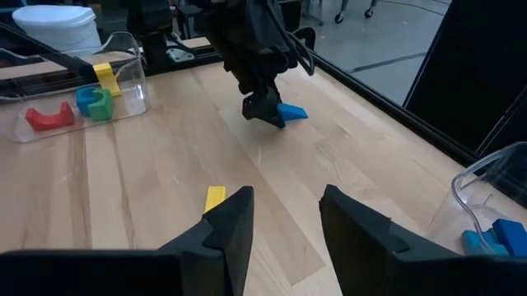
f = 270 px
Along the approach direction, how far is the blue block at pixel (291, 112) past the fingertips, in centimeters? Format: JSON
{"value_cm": 40.4}
